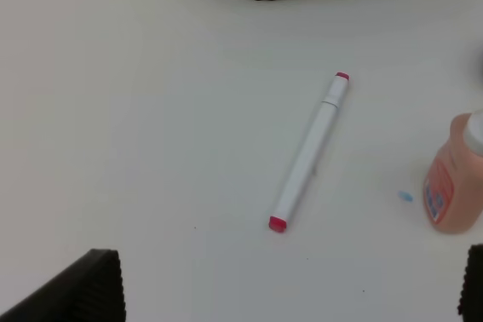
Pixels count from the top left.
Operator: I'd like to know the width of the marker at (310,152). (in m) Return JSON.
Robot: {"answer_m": 0.016}
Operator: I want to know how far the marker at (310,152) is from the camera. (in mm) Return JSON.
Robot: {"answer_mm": 394}
